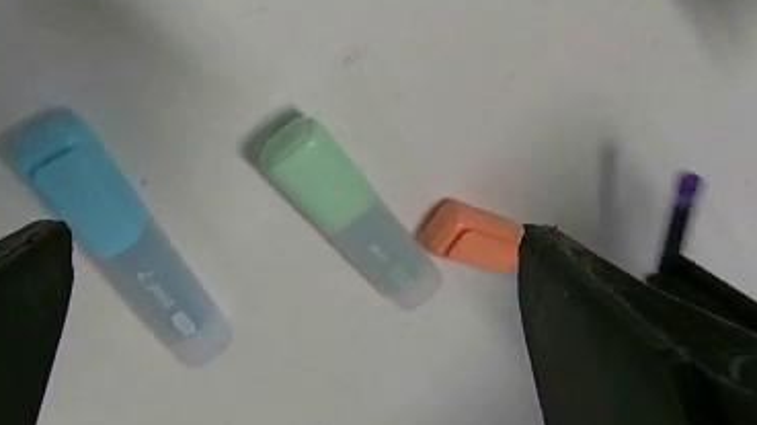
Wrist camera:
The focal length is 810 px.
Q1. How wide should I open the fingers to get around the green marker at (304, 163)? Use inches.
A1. Roughly 0.9 inches

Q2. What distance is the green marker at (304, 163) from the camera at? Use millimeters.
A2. Roughly 260 millimeters

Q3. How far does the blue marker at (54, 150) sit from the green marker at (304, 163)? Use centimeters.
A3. Roughly 7.8 centimeters

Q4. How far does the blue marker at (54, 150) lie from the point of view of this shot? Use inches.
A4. Roughly 8.9 inches

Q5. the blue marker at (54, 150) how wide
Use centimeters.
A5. Roughly 2.3 centimeters

